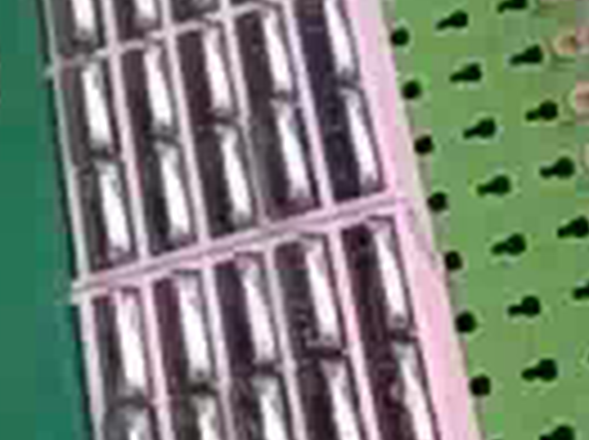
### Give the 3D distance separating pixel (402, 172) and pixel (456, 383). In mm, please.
Somewhere around 146mm.

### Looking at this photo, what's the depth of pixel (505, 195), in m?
Estimated at 0.738m.

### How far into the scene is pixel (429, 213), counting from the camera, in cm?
It's roughly 75.1cm from the lens.

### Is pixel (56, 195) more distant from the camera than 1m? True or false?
false

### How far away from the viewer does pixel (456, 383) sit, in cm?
Maybe 63.2cm.

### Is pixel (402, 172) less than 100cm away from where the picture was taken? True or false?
true

